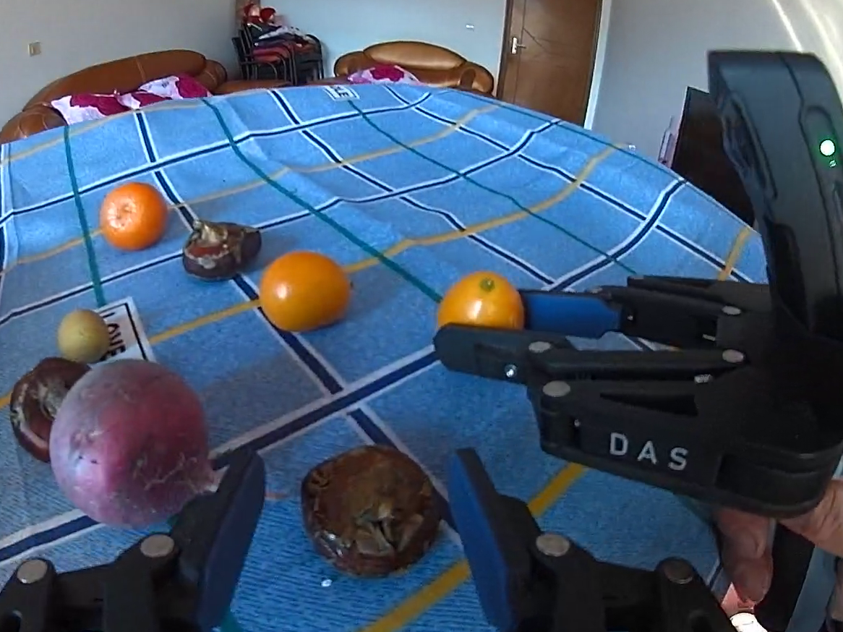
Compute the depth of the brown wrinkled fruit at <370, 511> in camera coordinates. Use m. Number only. 0.112
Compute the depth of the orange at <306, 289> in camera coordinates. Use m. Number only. 0.186
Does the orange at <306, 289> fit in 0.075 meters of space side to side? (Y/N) Y
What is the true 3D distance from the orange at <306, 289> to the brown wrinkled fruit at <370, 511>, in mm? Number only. 104
